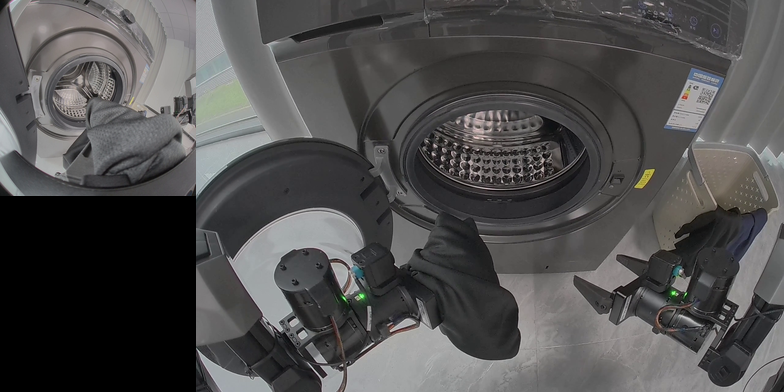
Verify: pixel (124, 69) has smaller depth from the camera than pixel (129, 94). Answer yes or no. Yes
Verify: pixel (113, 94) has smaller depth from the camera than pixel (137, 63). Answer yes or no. No
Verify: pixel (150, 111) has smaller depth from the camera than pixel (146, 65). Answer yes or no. No
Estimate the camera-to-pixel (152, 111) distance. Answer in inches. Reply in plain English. Estimated at 70.1 in.
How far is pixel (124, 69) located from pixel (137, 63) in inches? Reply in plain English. About 3.1 in.
